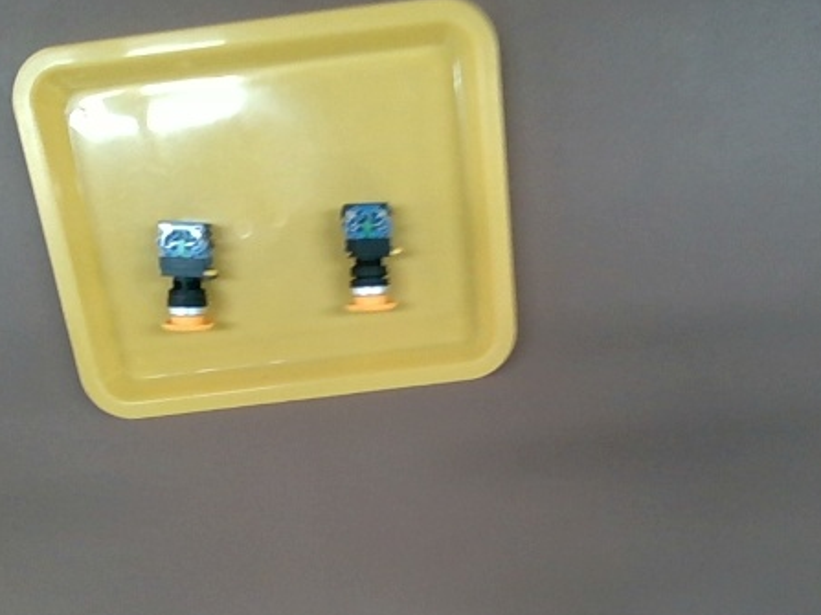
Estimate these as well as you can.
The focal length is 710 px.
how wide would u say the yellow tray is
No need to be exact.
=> I'd estimate 34 centimeters.
